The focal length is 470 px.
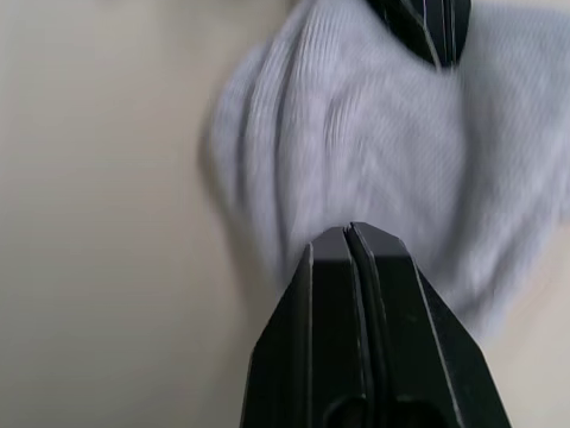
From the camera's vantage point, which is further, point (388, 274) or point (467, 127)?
point (467, 127)

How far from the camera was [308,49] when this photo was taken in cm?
10.7

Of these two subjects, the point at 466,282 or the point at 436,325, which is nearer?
the point at 436,325

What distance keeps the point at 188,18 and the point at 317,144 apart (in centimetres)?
6.5

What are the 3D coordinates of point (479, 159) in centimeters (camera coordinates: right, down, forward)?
(4.5, -1.2, 10.3)

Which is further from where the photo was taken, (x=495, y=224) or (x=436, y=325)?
(x=495, y=224)

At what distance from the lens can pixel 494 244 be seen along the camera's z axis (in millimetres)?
97

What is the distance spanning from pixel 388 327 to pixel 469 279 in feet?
0.138

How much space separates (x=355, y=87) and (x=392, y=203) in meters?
0.029

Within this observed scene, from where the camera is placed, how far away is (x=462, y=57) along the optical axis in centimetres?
11.2

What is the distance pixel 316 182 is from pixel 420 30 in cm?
4.6

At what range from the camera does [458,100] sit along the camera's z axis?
109 millimetres

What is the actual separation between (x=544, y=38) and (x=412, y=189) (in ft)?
0.167

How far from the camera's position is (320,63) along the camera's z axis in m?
0.106

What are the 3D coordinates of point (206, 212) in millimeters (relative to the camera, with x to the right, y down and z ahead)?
(-20, -1, 119)

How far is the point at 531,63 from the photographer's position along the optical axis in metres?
0.105

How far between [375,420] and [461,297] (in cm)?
4.7

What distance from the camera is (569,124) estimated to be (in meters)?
0.101

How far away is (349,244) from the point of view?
3.27 inches

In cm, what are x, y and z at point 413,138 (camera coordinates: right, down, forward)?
(3.0, -1.8, 10.7)

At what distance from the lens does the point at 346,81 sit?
4.25 inches
